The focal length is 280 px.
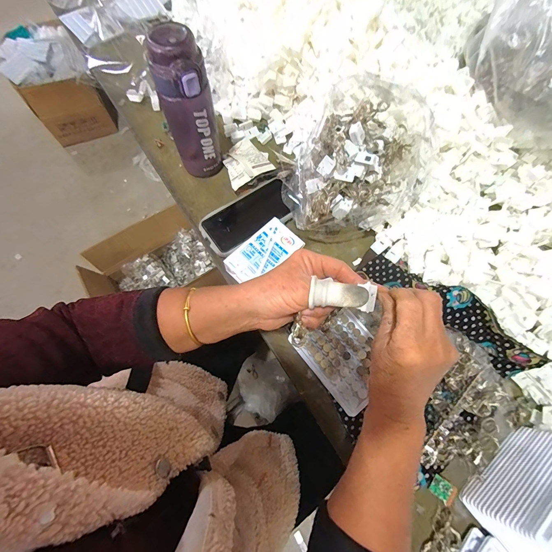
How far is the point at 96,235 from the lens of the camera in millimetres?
1225

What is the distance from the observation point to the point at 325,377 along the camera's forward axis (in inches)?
14.79

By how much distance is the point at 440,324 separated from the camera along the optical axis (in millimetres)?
253

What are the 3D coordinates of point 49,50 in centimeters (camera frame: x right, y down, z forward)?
(-92.5, -91.8, 115.2)

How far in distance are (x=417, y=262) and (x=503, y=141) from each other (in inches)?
10.60

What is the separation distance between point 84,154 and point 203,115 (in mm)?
1341

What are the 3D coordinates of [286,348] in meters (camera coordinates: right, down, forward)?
(0.014, 0.103, 0.403)

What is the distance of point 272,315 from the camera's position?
10.97 inches

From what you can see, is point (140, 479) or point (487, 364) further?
point (487, 364)

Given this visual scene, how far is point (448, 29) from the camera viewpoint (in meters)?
0.594

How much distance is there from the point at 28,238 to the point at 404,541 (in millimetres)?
1539

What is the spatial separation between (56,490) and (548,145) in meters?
0.732

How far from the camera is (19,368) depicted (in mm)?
223

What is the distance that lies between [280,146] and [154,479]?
20.43 inches

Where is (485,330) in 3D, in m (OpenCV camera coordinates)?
(0.283, 0.074, 0.381)

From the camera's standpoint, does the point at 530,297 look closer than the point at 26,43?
Yes

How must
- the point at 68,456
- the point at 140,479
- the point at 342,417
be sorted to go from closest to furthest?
1. the point at 68,456
2. the point at 140,479
3. the point at 342,417

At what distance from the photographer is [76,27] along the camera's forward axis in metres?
0.672

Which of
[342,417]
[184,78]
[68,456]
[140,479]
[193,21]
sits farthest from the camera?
[193,21]

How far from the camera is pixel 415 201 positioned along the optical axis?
46.0 cm

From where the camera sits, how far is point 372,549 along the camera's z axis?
24.5cm

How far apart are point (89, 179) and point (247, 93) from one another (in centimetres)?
110.8

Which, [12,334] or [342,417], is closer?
[12,334]
